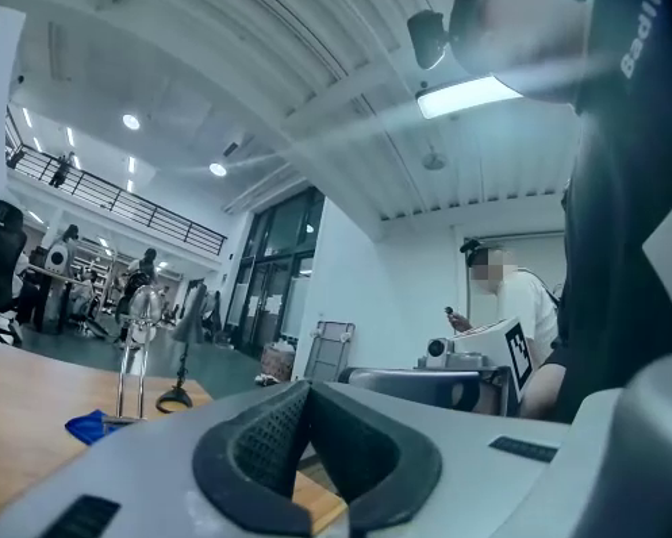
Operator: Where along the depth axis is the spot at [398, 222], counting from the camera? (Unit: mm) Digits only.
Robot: 2898
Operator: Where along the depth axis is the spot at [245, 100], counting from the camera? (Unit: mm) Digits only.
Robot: 1212
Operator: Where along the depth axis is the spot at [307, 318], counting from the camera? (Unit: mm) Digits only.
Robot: 3256
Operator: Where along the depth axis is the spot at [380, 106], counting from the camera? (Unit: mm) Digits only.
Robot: 1422
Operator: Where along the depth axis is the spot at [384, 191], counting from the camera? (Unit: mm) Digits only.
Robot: 2409
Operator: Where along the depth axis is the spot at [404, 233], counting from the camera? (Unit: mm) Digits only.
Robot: 2880
